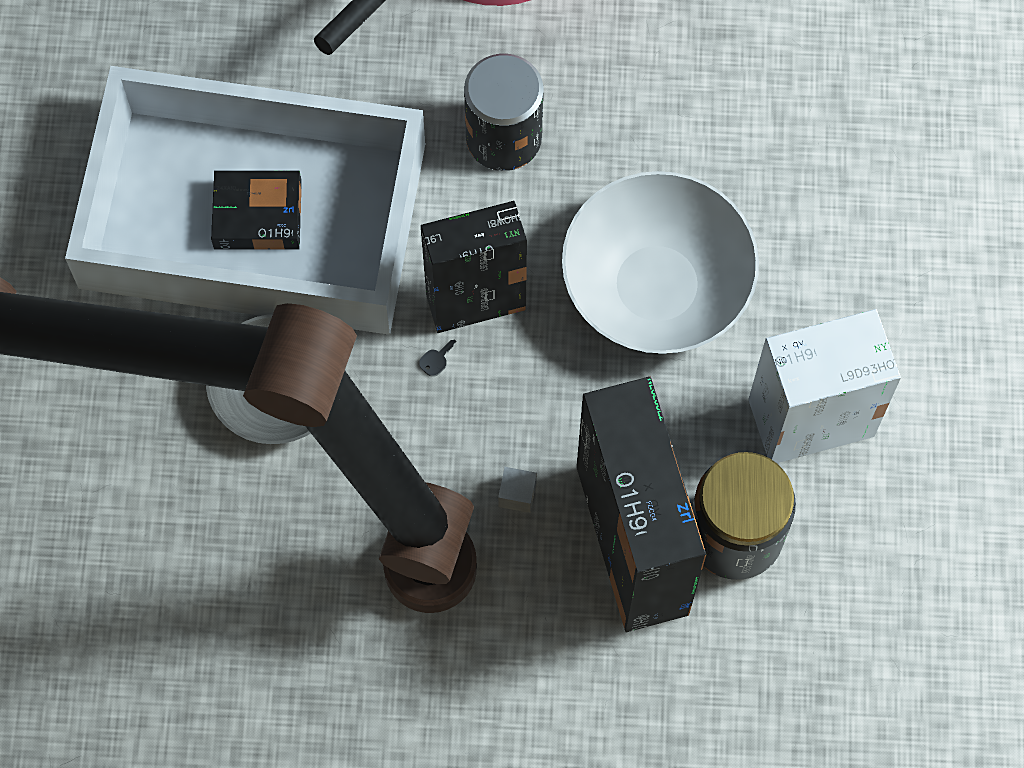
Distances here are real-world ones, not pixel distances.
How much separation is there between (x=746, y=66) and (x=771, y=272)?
8.62 inches

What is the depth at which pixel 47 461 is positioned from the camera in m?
2.257

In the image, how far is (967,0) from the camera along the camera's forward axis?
95.25 inches

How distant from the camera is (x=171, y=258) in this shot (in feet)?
7.617

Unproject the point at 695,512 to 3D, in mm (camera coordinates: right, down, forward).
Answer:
(161, 113, 2140)

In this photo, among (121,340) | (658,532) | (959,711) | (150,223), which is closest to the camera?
(121,340)

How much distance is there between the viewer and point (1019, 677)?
7.185 feet

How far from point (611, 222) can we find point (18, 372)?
57.6 centimetres

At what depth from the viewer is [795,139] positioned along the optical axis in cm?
236.8

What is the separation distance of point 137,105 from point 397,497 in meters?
0.589

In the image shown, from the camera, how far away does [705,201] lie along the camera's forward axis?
2300 mm

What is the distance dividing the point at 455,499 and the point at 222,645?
0.899 feet

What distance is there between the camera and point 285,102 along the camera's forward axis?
2297mm

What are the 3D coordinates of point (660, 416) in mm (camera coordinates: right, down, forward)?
(125, 27, 2054)

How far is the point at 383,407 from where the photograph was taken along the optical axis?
2.275 meters

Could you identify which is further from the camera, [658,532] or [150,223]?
[150,223]

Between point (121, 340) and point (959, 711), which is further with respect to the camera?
point (959, 711)
